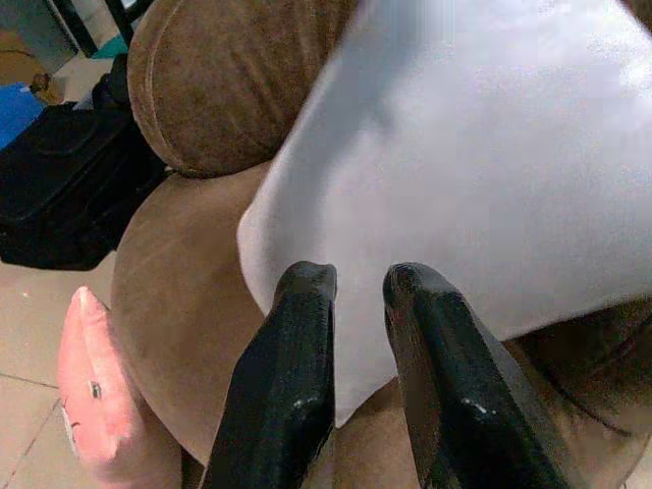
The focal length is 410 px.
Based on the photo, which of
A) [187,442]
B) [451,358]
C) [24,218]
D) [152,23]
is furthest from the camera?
[24,218]

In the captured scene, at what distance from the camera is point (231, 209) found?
0.65 metres

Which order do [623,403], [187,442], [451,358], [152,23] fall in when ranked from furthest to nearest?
[152,23] → [187,442] → [623,403] → [451,358]

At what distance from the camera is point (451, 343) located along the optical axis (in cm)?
6.5

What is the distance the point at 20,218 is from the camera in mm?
956

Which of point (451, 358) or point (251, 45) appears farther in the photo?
point (251, 45)

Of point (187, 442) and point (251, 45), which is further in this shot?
point (251, 45)

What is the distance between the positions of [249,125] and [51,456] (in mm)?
774

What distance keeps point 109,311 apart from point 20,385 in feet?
1.67

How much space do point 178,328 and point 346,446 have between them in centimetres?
25.5

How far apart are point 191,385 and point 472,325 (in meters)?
0.49

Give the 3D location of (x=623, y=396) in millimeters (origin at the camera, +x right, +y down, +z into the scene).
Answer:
(273, 141, 374)

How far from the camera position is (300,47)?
0.63 metres

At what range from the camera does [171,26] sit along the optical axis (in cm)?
60.9

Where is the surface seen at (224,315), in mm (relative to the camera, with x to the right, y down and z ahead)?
(-124, 94, 523)

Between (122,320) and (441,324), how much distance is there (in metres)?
0.60

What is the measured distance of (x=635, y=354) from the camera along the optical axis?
343 mm

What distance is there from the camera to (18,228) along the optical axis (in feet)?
3.17

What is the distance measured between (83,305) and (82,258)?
21.91 inches

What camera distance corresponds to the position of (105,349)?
0.59m

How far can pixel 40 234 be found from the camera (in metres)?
1.02

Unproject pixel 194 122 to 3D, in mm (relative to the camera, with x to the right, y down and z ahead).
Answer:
(-205, -187, 659)
